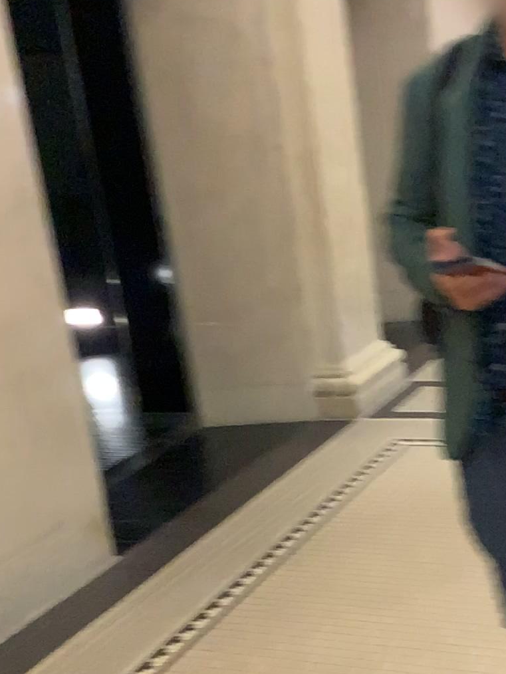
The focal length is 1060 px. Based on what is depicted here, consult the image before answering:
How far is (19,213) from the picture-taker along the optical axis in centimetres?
367

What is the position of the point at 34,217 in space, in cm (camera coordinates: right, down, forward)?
(-74, -40, 374)

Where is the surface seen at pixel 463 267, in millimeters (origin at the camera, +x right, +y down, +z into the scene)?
(352, -116, 1768)

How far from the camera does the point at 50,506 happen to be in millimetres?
3747

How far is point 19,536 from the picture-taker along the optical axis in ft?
11.8

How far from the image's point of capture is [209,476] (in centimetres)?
481

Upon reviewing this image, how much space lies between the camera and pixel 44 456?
12.3ft

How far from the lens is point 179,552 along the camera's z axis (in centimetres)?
399

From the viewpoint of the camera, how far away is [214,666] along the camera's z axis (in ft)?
10.0

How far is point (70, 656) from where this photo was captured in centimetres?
325

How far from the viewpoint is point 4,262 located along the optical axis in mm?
3600

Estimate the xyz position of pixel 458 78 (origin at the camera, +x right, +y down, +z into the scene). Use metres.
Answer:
(0.35, -0.44, 1.85)

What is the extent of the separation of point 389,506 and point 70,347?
4.51 feet
